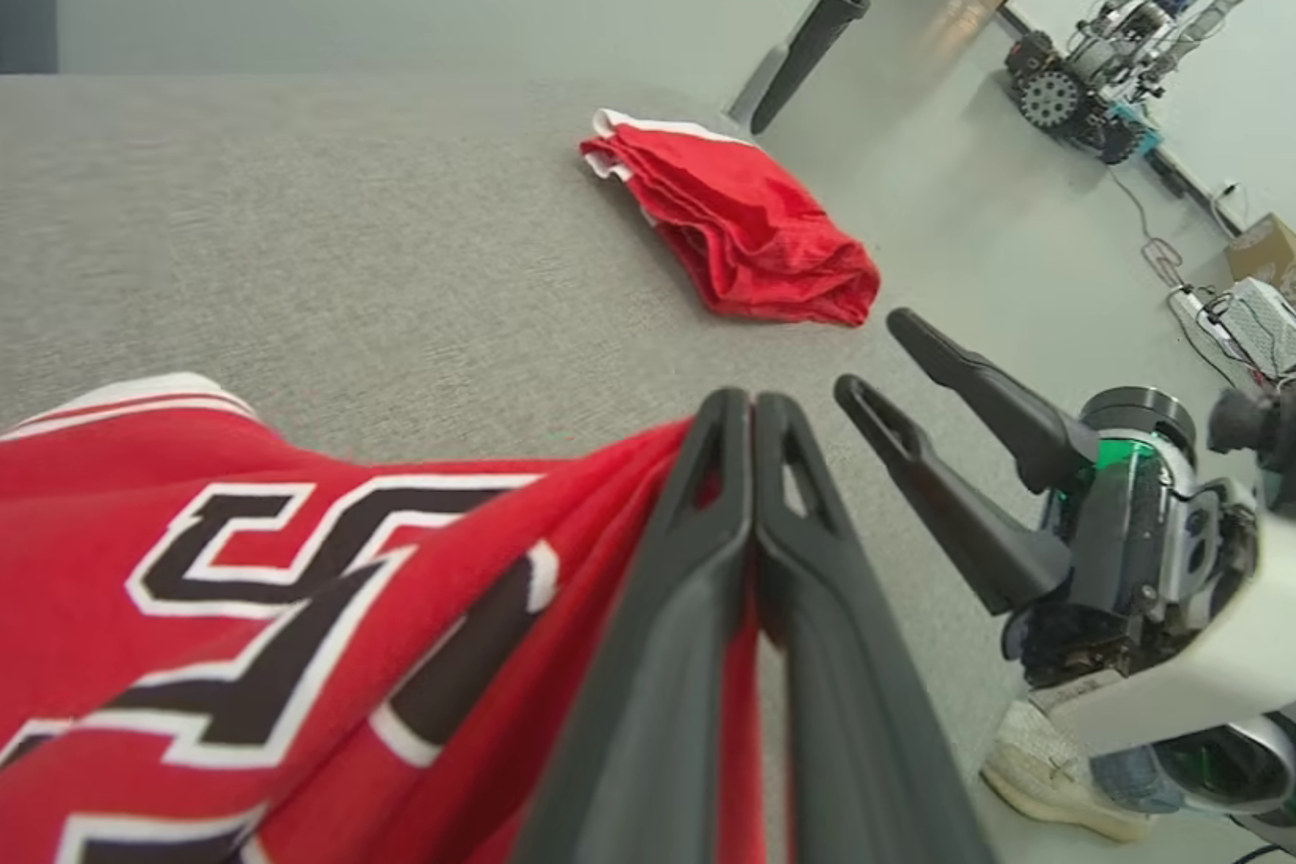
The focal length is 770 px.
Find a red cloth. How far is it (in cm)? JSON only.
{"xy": [763, 249], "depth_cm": 39.0}
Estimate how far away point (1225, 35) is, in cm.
312.7
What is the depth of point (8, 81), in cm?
28.2
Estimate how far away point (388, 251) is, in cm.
32.2
